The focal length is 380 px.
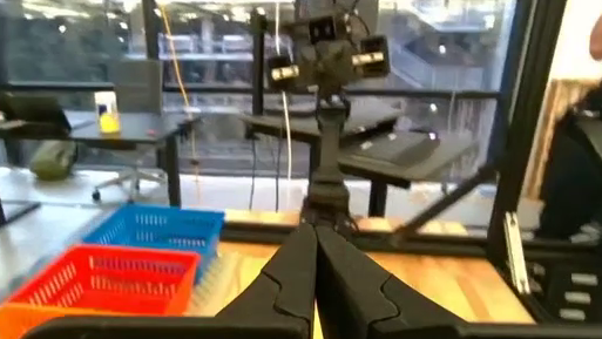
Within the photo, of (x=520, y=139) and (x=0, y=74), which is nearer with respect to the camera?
(x=520, y=139)

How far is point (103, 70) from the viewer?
2546mm

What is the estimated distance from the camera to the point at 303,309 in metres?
0.061

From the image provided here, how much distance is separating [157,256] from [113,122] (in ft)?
4.873

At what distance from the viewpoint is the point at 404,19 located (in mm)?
2488

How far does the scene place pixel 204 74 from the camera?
2.581m

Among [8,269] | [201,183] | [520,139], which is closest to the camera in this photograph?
[520,139]

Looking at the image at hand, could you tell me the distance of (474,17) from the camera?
2480 millimetres

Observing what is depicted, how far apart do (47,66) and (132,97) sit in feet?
3.049

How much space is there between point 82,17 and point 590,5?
9.959ft

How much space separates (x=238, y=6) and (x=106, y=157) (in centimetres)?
149.6

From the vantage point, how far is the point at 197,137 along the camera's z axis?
2.703m

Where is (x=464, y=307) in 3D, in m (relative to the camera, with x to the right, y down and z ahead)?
(0.265, 0.226, 0.633)

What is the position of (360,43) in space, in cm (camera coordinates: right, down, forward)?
(8.8, -18.6, 57.4)

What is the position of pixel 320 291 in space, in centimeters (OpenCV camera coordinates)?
(0.4, 2.9, 8.9)

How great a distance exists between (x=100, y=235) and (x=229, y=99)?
88.43 inches

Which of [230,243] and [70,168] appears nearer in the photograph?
[230,243]

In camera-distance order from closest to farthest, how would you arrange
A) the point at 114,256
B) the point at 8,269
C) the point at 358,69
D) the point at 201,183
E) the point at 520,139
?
the point at 114,256 → the point at 358,69 → the point at 520,139 → the point at 8,269 → the point at 201,183

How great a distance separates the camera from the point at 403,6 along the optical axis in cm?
246.5

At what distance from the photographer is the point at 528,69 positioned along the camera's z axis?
25.77 inches

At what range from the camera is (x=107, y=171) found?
2.828m

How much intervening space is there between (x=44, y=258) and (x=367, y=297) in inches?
86.23
